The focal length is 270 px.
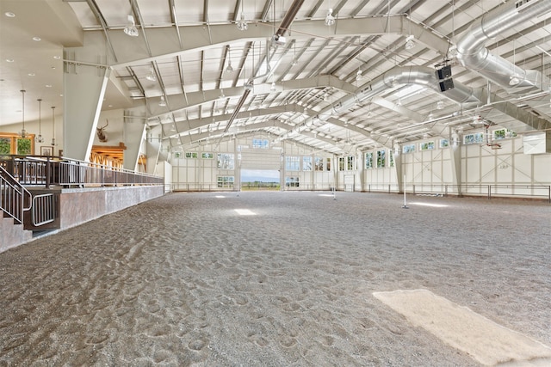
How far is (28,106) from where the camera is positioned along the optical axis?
16641 millimetres

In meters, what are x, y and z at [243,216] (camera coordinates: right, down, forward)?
(-1.30, 1.32, 10.80)

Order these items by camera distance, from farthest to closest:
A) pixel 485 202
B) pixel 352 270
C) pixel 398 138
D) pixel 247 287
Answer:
pixel 398 138 > pixel 485 202 > pixel 352 270 > pixel 247 287

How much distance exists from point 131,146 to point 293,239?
16.9m

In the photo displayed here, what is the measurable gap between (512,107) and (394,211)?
1386cm

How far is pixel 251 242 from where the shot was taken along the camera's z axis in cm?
596

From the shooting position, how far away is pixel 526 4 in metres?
7.76

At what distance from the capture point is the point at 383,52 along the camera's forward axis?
1608cm

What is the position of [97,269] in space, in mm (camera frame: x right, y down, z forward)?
(-2768, 1340, 4184)

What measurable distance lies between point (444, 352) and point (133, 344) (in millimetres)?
2488

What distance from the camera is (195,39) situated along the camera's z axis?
10930 mm

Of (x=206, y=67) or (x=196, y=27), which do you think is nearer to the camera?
(x=196, y=27)

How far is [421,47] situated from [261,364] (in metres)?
17.9

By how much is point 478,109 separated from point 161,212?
20687 millimetres

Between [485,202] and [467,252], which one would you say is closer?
[467,252]

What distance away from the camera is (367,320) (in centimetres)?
260

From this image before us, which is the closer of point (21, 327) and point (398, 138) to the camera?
point (21, 327)

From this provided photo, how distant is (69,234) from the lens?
691 cm

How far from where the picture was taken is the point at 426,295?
319 cm

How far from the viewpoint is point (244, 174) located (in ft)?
141

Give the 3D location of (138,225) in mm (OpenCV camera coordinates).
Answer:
(-4264, 1310, 8344)

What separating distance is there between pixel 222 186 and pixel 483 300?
39372 millimetres

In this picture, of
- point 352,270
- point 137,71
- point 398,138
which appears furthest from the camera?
point 398,138
